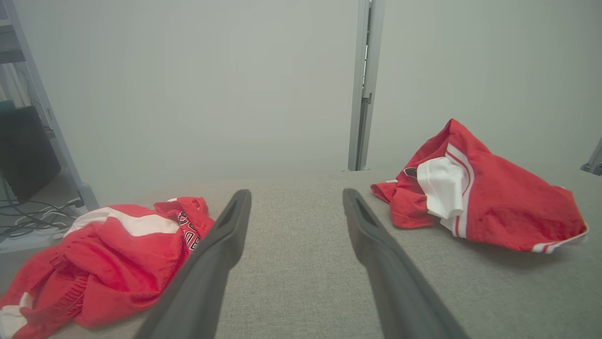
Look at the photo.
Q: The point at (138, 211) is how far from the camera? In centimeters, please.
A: ~32.0 cm
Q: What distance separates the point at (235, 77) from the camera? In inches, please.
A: ~26.9 in
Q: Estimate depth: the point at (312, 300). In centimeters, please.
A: ~22.4 cm
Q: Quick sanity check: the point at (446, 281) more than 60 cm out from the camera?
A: no
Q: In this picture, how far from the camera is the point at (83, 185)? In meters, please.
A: ~0.792 m
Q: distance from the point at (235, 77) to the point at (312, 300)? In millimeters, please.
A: ~658 mm
